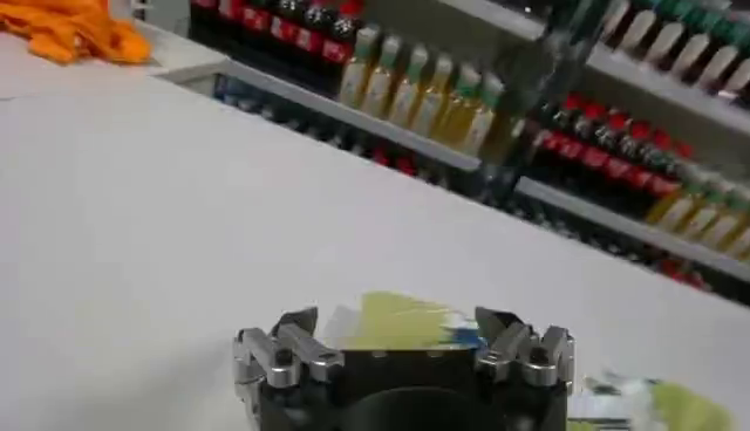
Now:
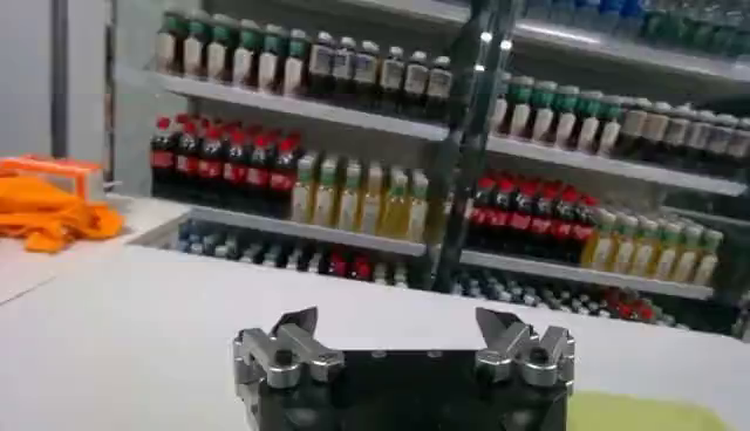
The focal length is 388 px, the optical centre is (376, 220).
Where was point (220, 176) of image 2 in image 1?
[267, 30]
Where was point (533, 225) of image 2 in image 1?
[608, 165]
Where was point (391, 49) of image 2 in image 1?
out of view
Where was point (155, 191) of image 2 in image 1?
[192, 33]
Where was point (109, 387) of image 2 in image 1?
[100, 232]
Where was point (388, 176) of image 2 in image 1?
[457, 72]
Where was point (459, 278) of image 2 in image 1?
[506, 205]
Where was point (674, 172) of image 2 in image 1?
out of view
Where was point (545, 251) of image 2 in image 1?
[611, 197]
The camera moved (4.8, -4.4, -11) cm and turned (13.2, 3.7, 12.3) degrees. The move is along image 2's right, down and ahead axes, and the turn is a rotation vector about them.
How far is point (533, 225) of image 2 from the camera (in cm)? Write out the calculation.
In image 1: (608, 165)
Lens distortion: small
With the camera's turn undone = (608, 165) rotated by (-13.2, -3.7, -12.3) degrees = (565, 211)
Shift in x = 565 - 533 = 32 px
Pixels from centre = 565 - 376 = 189 px
Depth = (focal length × move right - pixels from centre × move ahead) / shift = (388 × 4.8 - 189 × (-11)) / 32 = (1862.4 - (-2079)) / 32 = 3941.4 / 32 = 123.2 cm
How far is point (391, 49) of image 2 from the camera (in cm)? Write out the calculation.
In image 1: out of view, so can't triangulate
Depth by eye ≈ 115.7 cm
